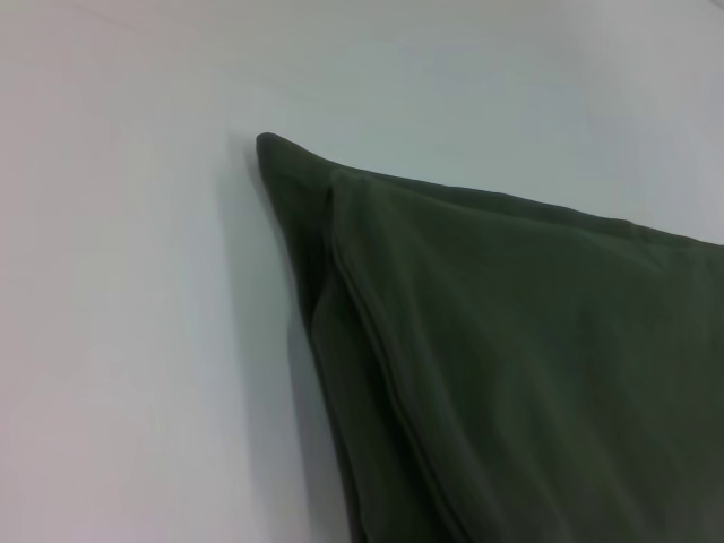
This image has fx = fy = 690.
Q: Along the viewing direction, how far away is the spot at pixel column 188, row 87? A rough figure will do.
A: It's roughly 29 centimetres from the lens.
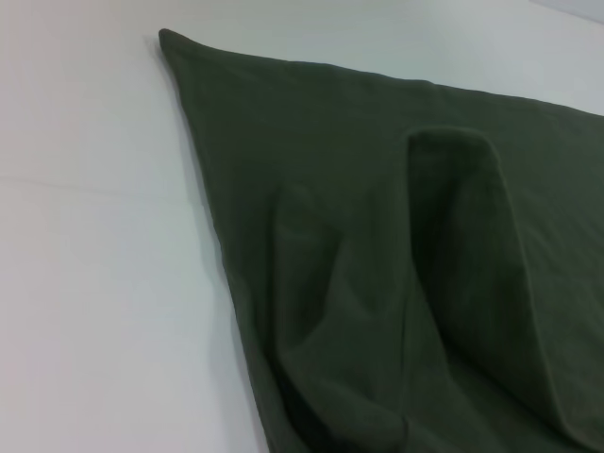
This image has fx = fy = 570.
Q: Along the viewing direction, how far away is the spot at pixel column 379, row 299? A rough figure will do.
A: It's roughly 29 centimetres from the lens.
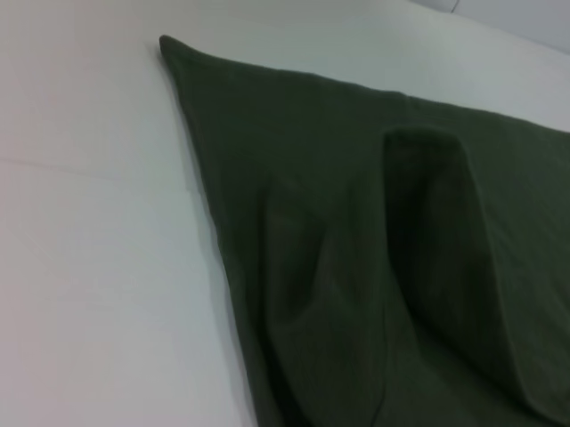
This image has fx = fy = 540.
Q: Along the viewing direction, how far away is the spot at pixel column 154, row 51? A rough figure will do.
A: It's roughly 42 centimetres from the lens.
